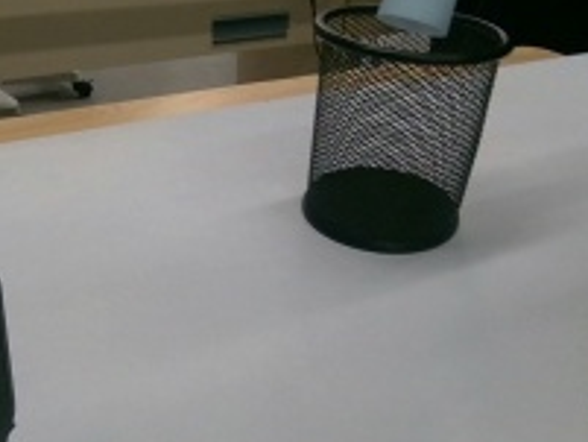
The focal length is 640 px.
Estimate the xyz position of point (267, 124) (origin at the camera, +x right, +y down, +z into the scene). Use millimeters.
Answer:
(-19, -67, 451)

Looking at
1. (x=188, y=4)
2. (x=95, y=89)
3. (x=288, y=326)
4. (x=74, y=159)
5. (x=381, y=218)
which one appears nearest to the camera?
(x=288, y=326)

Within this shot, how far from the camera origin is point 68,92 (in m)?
2.085

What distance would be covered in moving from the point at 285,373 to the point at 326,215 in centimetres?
10.7

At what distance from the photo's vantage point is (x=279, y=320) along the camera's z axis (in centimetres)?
26.6

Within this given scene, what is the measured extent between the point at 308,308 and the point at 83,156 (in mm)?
193

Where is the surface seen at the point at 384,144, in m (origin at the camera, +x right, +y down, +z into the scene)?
(0.040, -0.034, 0.293)

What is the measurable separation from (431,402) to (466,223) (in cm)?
13.8

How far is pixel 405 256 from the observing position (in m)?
0.317

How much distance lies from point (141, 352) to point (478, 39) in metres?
0.214

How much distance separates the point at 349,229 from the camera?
1.041 feet

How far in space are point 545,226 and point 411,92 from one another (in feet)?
0.412

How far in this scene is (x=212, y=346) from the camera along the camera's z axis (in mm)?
248

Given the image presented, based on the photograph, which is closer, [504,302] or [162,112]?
[504,302]

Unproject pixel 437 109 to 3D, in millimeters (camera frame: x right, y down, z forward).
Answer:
(61, -47, 284)

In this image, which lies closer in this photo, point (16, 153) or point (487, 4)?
point (16, 153)

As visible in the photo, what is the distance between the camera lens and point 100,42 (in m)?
1.435

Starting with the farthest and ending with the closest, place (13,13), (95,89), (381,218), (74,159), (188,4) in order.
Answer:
(95,89) → (188,4) → (13,13) → (74,159) → (381,218)

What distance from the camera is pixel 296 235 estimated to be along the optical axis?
0.326 meters

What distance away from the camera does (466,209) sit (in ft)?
1.191

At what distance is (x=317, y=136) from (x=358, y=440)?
161 mm

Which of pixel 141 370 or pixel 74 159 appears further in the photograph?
pixel 74 159

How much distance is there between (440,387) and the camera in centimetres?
23.9
